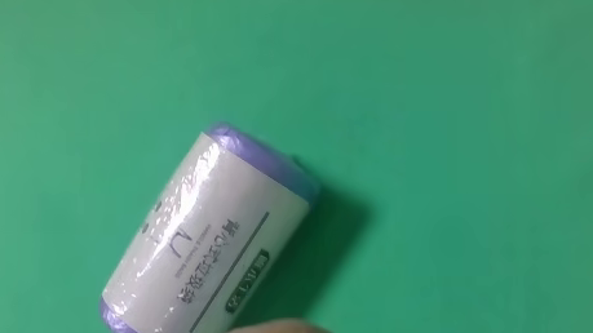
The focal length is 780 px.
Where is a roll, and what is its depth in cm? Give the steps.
Position in the image: (221, 222)
Edges: (149, 213), (258, 286)
Apparent span = sqrt((258 - 149)^2 + (286 - 213)^2) = 131 px
True span: about 6.4 cm
Distance = focal length * true span / apparent span = 780 * 6.4 / 131 = 38.1 cm
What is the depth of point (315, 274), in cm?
38.8
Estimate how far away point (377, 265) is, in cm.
36.9
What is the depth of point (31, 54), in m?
0.61
